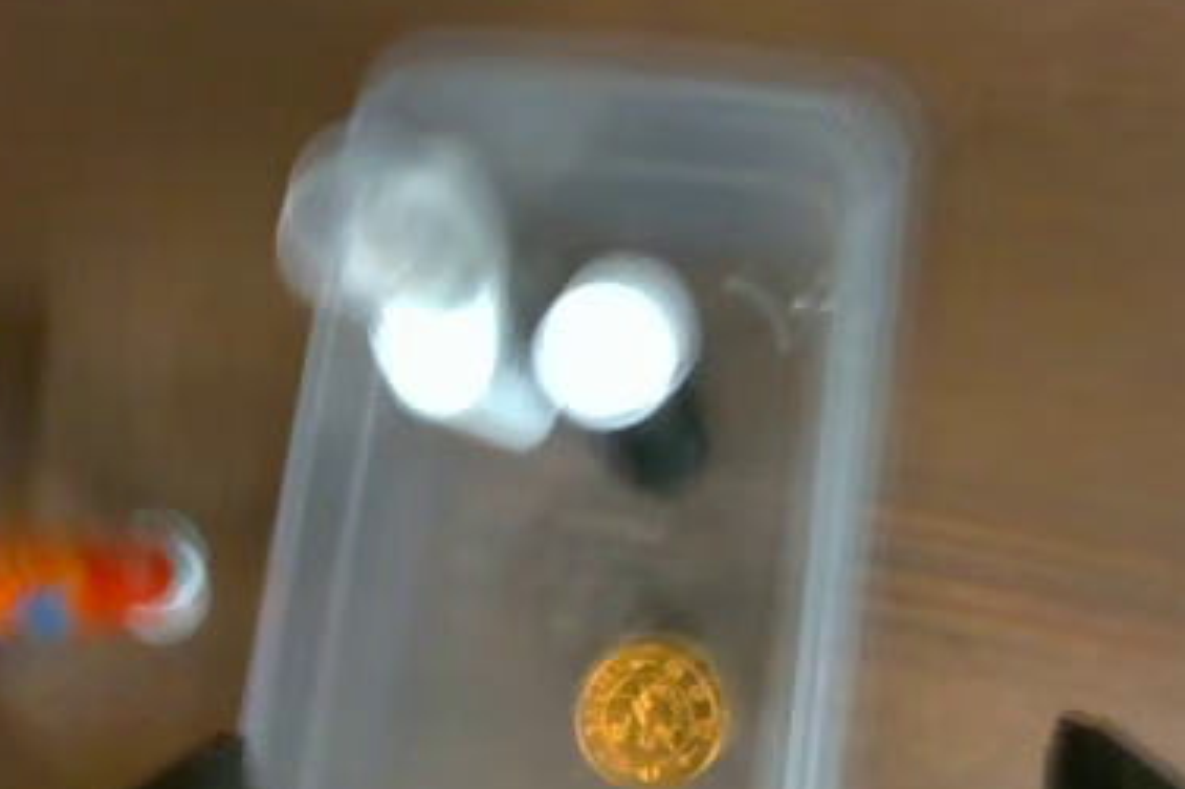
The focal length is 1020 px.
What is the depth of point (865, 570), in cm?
32.1
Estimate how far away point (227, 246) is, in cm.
36.4
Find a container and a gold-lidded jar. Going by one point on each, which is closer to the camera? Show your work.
Container: pixel (476, 561), depth ≈ 33.6 cm
Gold-lidded jar: pixel (652, 693), depth ≈ 27.0 cm
Compare the depths: 27.0 < 33.6
Answer: gold-lidded jar
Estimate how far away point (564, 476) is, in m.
0.337
